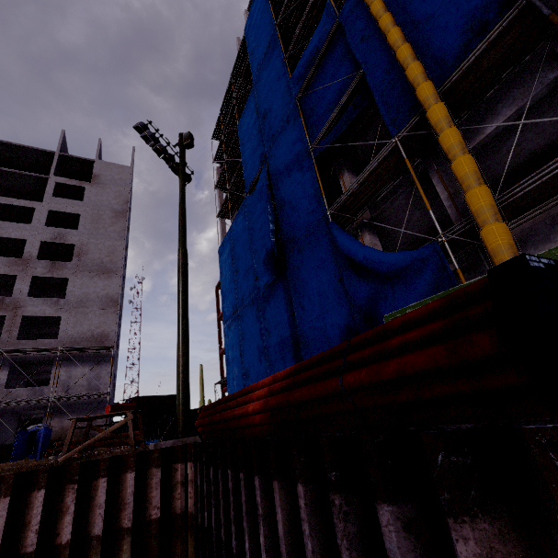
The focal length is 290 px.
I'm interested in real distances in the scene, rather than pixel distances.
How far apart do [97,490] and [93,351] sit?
83.7 ft

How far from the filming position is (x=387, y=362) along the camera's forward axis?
1.99 metres

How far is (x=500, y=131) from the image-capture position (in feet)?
31.7

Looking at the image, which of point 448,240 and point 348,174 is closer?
point 448,240

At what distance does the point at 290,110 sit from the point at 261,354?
1445 centimetres

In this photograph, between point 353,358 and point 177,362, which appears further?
point 177,362

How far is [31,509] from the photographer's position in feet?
17.2

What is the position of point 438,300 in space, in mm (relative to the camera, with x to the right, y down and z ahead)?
(1011, 134, 1876)

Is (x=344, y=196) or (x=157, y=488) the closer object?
(x=157, y=488)

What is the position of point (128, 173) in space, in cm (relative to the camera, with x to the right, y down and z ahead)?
(-1942, -1360, 3750)

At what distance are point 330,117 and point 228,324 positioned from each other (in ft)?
55.5

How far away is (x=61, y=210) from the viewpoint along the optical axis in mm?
31609

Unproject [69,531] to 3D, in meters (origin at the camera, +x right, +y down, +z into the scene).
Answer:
(-3.79, 4.57, 5.30)

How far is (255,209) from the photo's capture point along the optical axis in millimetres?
19959

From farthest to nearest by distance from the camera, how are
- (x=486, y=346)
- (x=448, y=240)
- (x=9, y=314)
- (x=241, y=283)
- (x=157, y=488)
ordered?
(x=9, y=314), (x=241, y=283), (x=448, y=240), (x=157, y=488), (x=486, y=346)

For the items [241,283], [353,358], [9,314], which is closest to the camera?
[353,358]

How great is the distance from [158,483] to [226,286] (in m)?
19.8

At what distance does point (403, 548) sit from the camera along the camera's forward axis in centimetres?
164

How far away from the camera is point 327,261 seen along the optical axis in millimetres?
12651

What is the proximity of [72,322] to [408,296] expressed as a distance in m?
30.1

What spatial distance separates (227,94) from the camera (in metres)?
31.3

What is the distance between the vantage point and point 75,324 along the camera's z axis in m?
27.5

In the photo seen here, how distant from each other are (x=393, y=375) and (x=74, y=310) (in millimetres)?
33116
